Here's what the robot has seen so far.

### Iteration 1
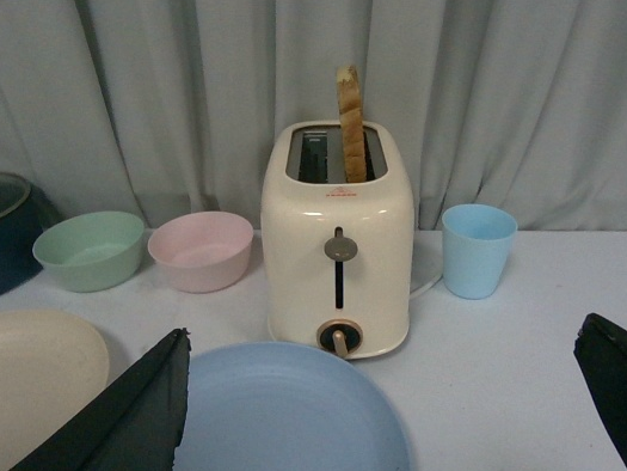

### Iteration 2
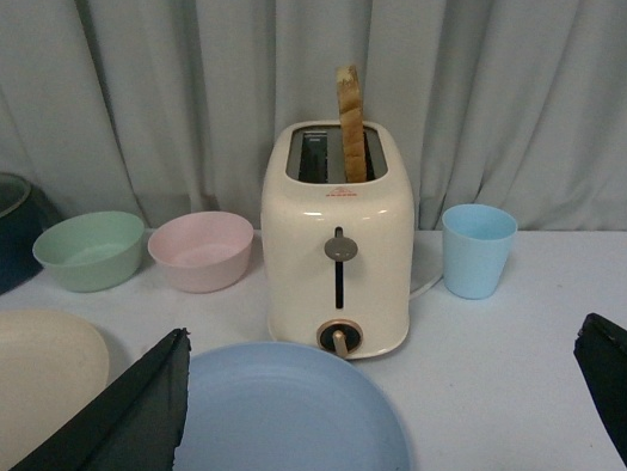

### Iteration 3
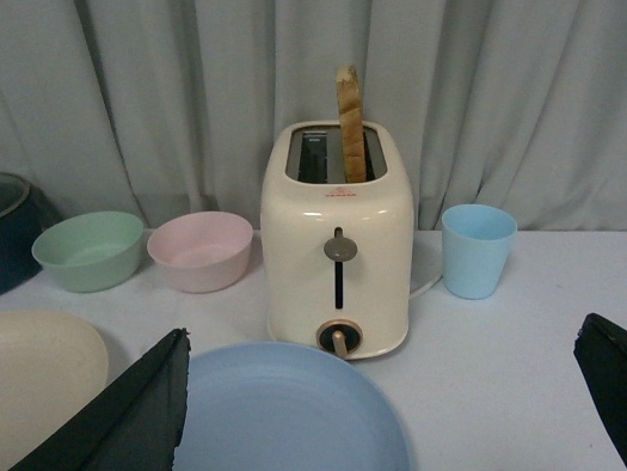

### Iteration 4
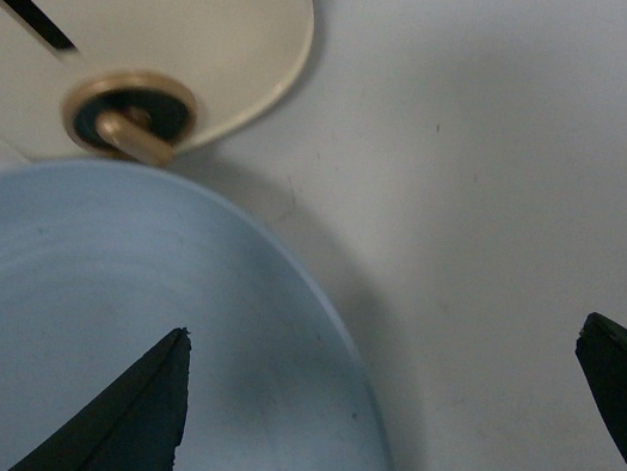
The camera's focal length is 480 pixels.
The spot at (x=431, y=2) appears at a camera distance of 199 mm.
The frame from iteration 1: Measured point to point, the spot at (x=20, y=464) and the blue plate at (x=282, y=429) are 325 mm apart.
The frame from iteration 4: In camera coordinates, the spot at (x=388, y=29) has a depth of 199 mm.
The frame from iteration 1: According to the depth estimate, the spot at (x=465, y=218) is 520 mm from the camera.
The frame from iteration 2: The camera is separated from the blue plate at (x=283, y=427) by 375 mm.
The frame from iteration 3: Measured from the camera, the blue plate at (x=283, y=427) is 375 mm away.
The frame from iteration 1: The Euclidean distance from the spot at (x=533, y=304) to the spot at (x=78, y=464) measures 509 mm.
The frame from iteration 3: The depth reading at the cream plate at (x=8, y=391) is 414 mm.
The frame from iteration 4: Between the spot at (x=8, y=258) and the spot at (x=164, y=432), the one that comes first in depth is the spot at (x=164, y=432).
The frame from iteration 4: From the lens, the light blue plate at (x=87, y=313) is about 174 mm away.
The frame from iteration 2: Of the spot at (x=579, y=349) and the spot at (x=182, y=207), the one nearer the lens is the spot at (x=579, y=349).
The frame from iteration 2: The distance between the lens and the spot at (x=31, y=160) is 575 mm.
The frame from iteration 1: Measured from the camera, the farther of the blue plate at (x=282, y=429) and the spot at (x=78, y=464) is the blue plate at (x=282, y=429).
